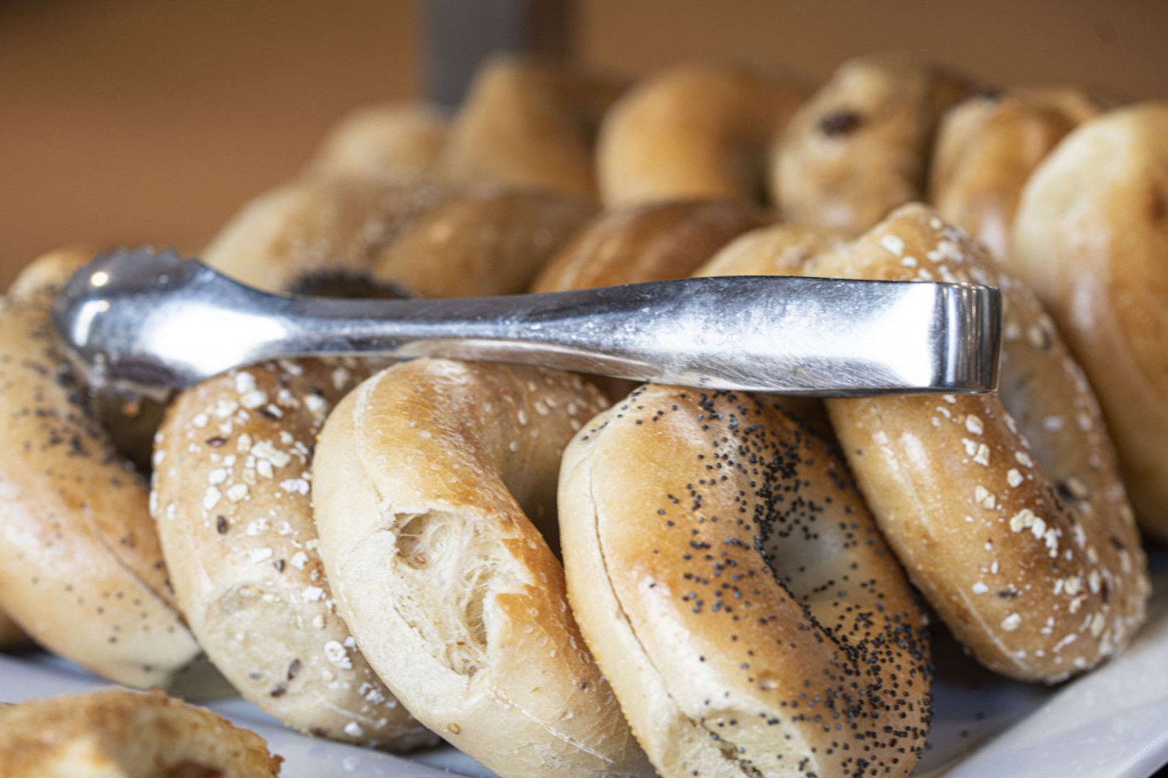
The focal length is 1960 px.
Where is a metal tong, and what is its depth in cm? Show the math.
Position in the image: (563, 332)
Opposite edges: (59, 319), (997, 339)
Apparent size = √((997 − 59)² + (339 − 319)²) = 938 px
True size ≈ 19.7 cm
Distance from the camera = focal length × true size ÷ apparent size = 1960 × 19.7 ÷ 938 = 41.2 cm
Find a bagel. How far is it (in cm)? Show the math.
Position in the image: (998, 477)
Opposite edges: (891, 217), (1077, 672)
Apparent size = √((1077 − 891)² + (672 − 217)²) = 492 px
True size ≈ 10.7 cm
Distance from the camera = focal length × true size ÷ apparent size = 1960 × 10.7 ÷ 492 = 42.6 cm
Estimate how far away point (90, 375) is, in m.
0.473
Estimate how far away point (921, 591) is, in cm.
42.9
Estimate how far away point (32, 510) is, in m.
0.448
